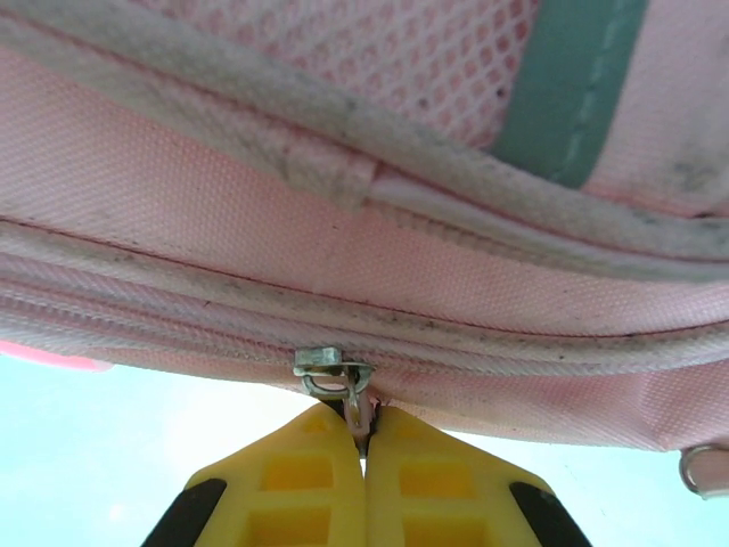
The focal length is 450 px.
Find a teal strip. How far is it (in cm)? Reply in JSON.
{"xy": [575, 62], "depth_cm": 5.1}
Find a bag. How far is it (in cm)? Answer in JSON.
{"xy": [236, 244], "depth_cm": 6.7}
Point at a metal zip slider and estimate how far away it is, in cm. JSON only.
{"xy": [317, 365], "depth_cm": 7.9}
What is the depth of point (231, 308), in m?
0.076
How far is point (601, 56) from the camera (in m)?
0.051
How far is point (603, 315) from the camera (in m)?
0.067
